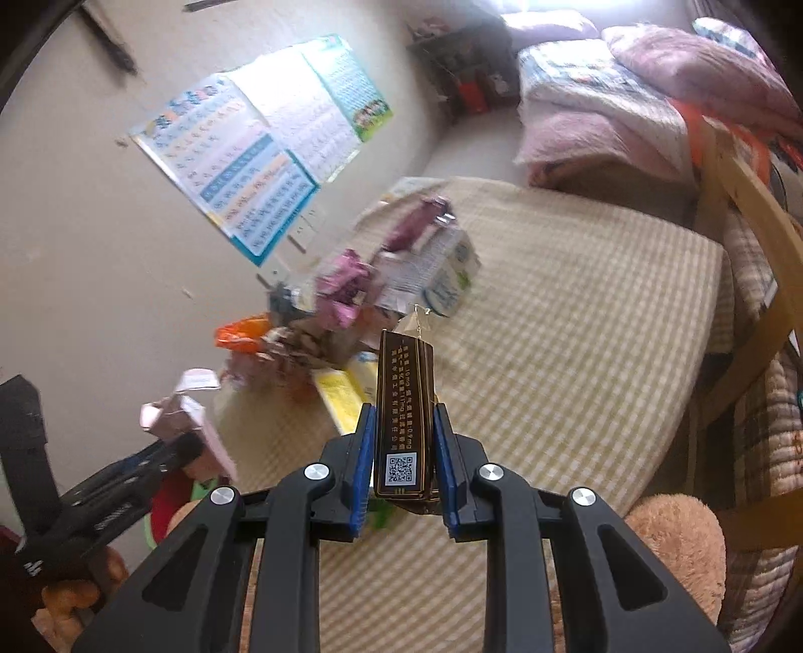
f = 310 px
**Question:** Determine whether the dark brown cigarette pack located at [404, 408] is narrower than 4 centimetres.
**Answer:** Yes

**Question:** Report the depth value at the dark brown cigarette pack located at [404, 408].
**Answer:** About 11.2 centimetres from the camera.

